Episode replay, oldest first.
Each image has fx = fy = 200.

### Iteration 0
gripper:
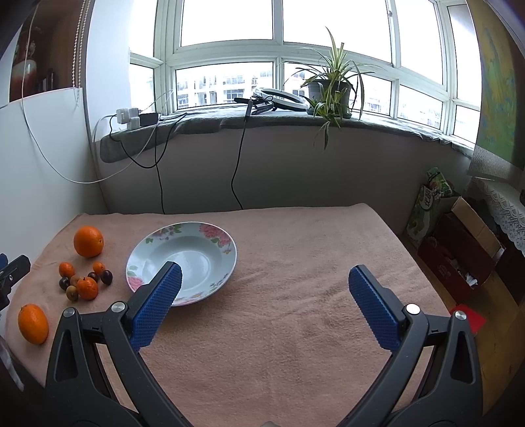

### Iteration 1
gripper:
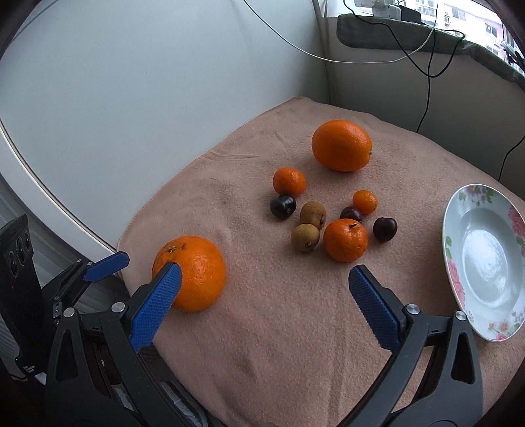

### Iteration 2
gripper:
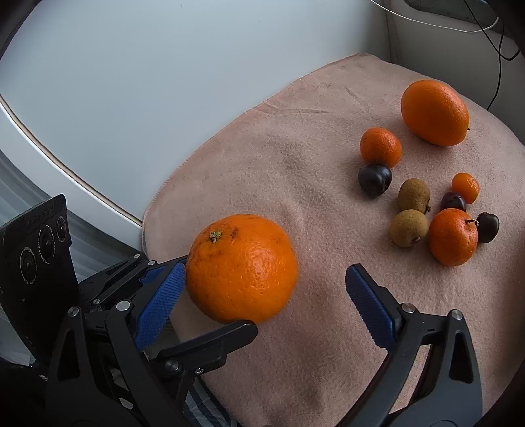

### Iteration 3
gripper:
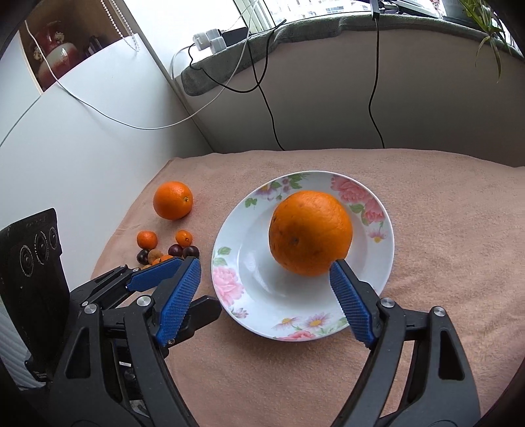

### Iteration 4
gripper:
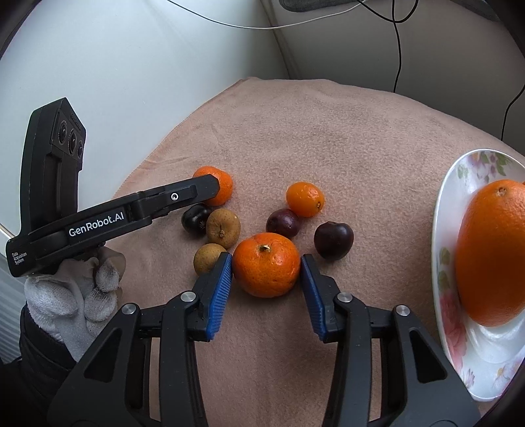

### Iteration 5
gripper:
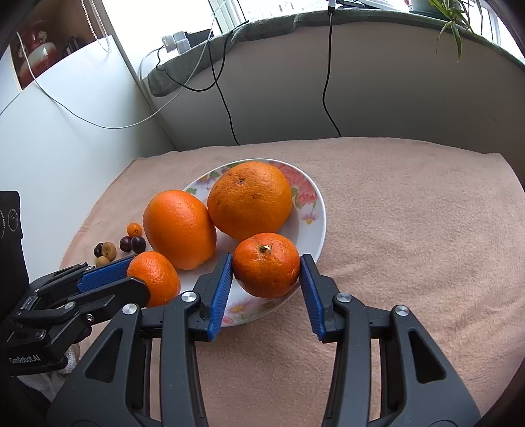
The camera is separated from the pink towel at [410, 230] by 14.8 cm.
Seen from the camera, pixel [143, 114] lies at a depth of 48.0 cm.
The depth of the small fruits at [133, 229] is 24.9 cm.
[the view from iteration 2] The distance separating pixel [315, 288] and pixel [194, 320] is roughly 10.0 cm.
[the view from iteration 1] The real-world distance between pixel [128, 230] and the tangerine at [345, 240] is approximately 30.4 cm.
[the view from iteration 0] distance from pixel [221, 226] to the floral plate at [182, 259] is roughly 11.5 cm
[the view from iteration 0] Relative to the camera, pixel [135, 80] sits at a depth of 73.2 cm.
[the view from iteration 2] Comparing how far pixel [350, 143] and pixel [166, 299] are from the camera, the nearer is pixel [166, 299].
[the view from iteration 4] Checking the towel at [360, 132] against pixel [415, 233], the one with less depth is pixel [415, 233].
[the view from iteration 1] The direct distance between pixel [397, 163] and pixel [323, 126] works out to 11.8 cm.
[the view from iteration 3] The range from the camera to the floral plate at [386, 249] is 14.2 cm.
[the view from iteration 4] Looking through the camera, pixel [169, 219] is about 18.9 cm away.
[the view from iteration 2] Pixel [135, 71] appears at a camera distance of 13.6 cm.
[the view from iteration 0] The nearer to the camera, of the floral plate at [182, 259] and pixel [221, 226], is the floral plate at [182, 259].
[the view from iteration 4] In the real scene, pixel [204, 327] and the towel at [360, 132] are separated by 19.5 cm, point to point.
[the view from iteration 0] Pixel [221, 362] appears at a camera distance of 16.9 cm.
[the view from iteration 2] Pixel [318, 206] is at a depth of 15.5 cm.
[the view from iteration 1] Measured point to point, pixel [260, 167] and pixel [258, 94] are 16.9 cm apart.
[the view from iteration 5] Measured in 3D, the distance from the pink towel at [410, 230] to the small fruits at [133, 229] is 33.9 cm.
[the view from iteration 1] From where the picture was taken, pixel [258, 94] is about 34.0 cm away.
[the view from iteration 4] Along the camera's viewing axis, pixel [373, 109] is 17.9 cm out.
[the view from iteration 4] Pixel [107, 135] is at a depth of 20.9 cm.
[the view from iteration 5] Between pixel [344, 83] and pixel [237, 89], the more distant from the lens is pixel [237, 89].
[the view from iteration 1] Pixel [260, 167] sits 28.1 cm from the camera.
